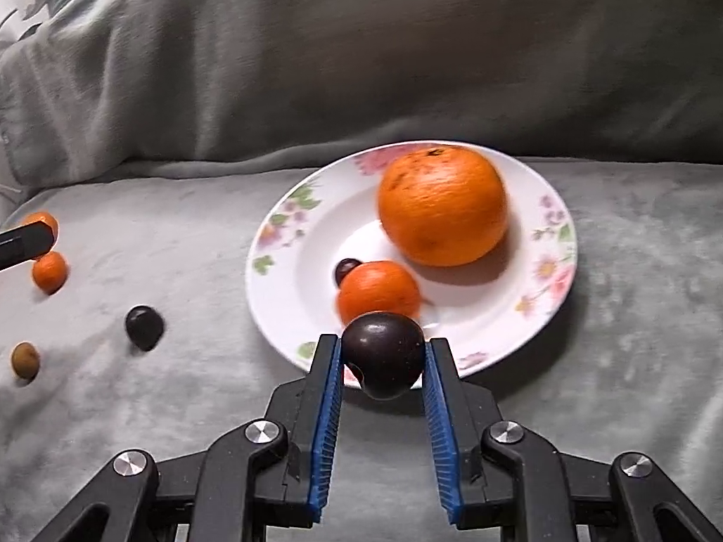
Q1. With equal real widths, which would appear narrower in the image: the brown fruit near (25, 359) or the dark plum?
A1. the brown fruit

Q2. If the dark plum were exchanged with the brown fruit near (25, 359), would the dark plum have to travel leftward in the camera's view?
A2. yes

Q3. Sorting objects by depth in ascending order, with depth measured from the camera, which comes last, the brown fruit near (25, 359) or the dark plum?
A3. the brown fruit

Q4. Suppose the brown fruit near (25, 359) moved straight down the image without any sideways drift. Would it end up in the left half of the frame?
A4. yes

